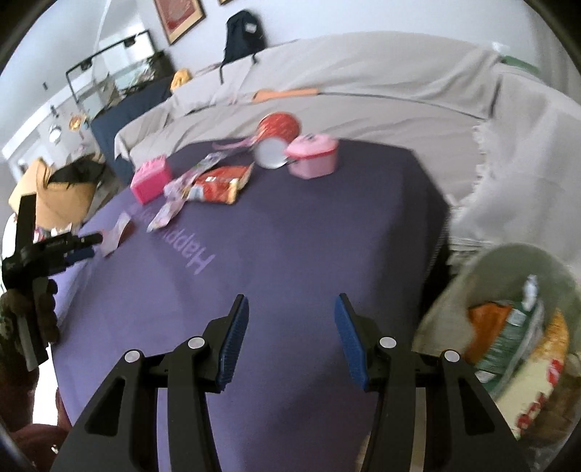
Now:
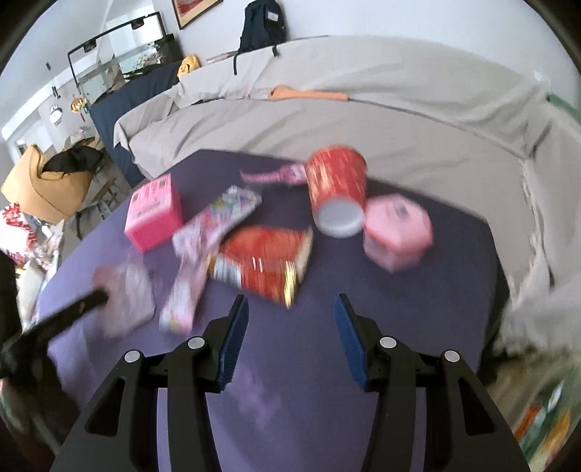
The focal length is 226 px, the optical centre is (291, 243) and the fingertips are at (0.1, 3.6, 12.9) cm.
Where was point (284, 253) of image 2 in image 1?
[233, 175]
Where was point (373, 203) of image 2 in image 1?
[295, 139]
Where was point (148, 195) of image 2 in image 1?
[148, 165]
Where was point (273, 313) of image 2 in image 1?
[221, 209]
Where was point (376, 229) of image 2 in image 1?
[291, 150]
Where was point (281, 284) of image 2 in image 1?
[227, 190]
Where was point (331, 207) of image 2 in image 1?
[265, 146]
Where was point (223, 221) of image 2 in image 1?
[199, 171]
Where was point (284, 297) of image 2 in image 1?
[228, 197]
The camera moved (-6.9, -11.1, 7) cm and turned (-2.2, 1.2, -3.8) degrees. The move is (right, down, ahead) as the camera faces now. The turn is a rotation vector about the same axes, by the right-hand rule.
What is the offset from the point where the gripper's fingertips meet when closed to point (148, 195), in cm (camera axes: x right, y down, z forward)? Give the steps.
In image 1: (148, 165)
Lens distortion: too large to triangulate
Estimated depth ≈ 26.4 cm
Right of the camera ≈ -20.0 cm
Down from the camera ≈ -6.8 cm
Offset = (right, down, depth) − fingertips = (-20.0, -6.8, 26.4) − (0.1, 3.6, 12.9) = (-20.1, -10.4, 13.5) cm
Would the fingertips close on that exact spot? no
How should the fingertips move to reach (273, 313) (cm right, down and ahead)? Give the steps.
In image 1: (221, 209)
Lens distortion: small
With the camera's turn undone = (221, 209) rotated by (2.2, -1.2, 3.8) degrees = (218, 195)
Shift in y = 195 − 313 = -118 px
Pixels from centre = 195 − 243 = -48 px
Depth = (focal length × move down − pixels from centre × move ahead) / shift = (226 × (-11.1) − (-48) × 7) / (-118) = (-2508.6 − (-336)) / (-118) = -2172.6 / (-118) = 18.4 cm
Right of the camera ≈ -1.5 cm
Down from the camera ≈ 5.9 cm
Offset = (right, down, depth) − fingertips = (-1.5, 5.9, 18.4) − (0.1, 3.6, 12.9) = (-1.6, 2.3, 5.5) cm
Would the fingertips close on that exact spot? no
